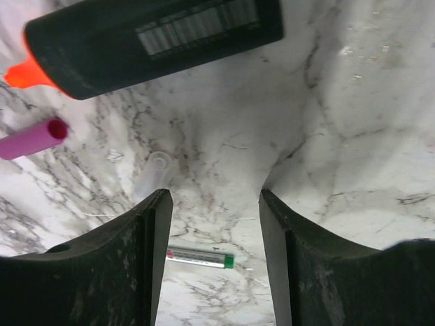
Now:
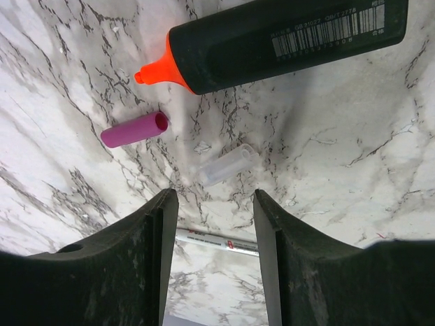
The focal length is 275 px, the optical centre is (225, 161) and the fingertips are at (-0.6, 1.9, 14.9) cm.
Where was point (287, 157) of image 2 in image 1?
[204, 164]
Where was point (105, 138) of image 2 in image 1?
[2, 148]
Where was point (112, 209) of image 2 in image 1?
[40, 223]
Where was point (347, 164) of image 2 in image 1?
[267, 168]
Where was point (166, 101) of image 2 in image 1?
[60, 107]
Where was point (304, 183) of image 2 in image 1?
[229, 190]
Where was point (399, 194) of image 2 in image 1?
[324, 197]
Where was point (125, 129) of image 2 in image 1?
[22, 137]
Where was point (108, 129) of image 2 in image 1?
[4, 138]
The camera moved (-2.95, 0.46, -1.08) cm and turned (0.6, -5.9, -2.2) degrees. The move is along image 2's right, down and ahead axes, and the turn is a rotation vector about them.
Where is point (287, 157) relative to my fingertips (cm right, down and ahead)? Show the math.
In image 1: (204, 164)
Lens distortion: small
With the camera's turn undone = (204, 164) rotated by (-0.6, 5.9, 2.2) degrees = (232, 167)
Disparity in x = 232 - 287 = -55 px
Pixels from centre = 232 - 225 = 7 px
Depth = (focal length * move right - pixels from centre * move ahead) / disparity = (275 * (-2.95) - 7 * (-1.08)) / (-55) = (-811.25 - (-7.56)) / (-55) = -803.69 / (-55) = 14.6 cm
Right of the camera = (x - centre x) * depth / focal length = (287 - 225) * 14.6 / 275 = 3.3 cm
Down from the camera = (y - centre y) * depth / focal length = (157 - 161) * 14.6 / 275 = -0.2 cm
From the fingertips = (right, down, depth) - fingertips = (3.3, -0.2, 14.6) - (-0.6, 1.9, 14.9) = (3.9, -2.1, -0.3) cm
Between the fingers? maybe
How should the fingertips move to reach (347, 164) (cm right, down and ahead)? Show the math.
In image 1: (267, 168)
Lens distortion: small
With the camera's turn undone = (267, 168) rotated by (-0.6, 5.9, 2.2) degrees = (296, 173)
Disparity in x = 296 - 347 = -51 px
Pixels from centre = 296 - 225 = 71 px
Depth = (focal length * move right - pixels from centre * move ahead) / disparity = (275 * (-2.95) - 71 * (-1.08)) / (-51) = (-811.25 - (-76.68)) / (-51) = -734.57 / (-51) = 14.4 cm
Right of the camera = (x - centre x) * depth / focal length = (347 - 225) * 14.4 / 275 = 6.4 cm
Down from the camera = (y - centre y) * depth / focal length = (164 - 161) * 14.4 / 275 = 0.2 cm
From the fingertips = (right, down, depth) - fingertips = (6.4, 0.2, 14.4) - (-0.6, 1.9, 14.9) = (7.0, -1.7, -0.5) cm
Between the fingers? no
